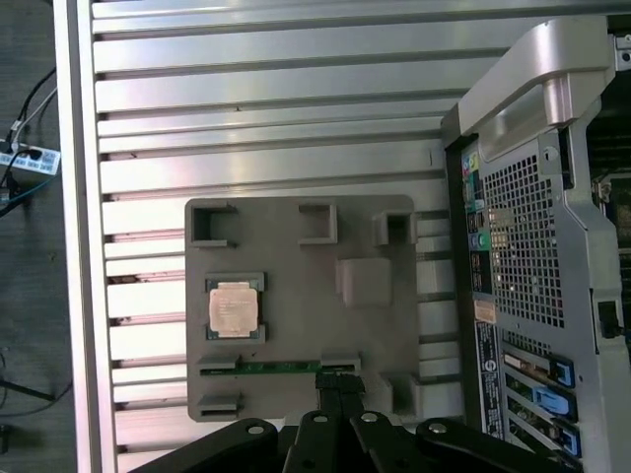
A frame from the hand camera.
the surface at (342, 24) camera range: 385 mm
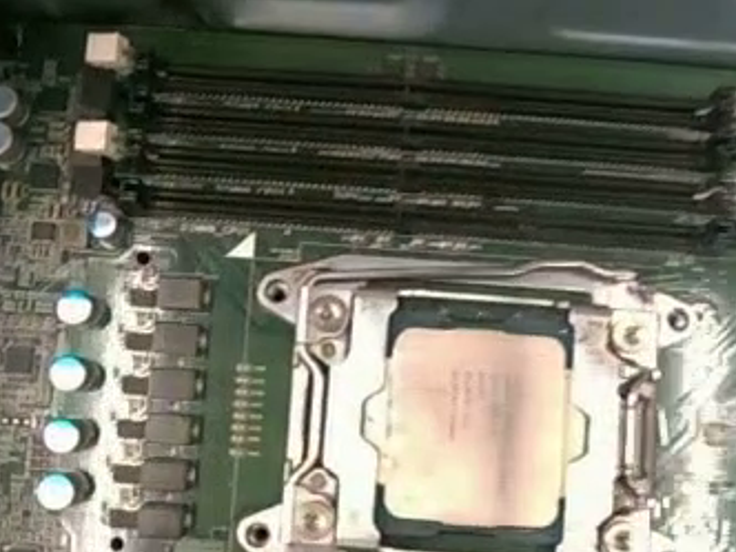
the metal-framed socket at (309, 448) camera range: 198 mm
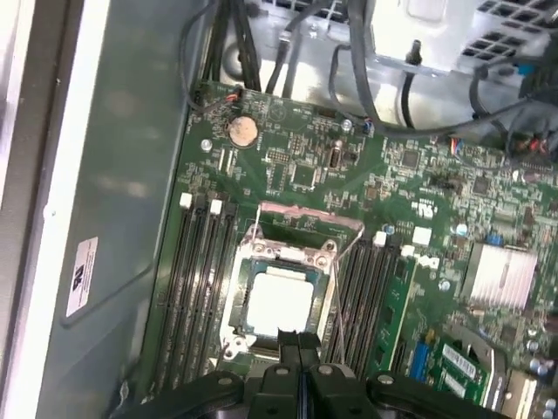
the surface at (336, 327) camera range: 260 mm
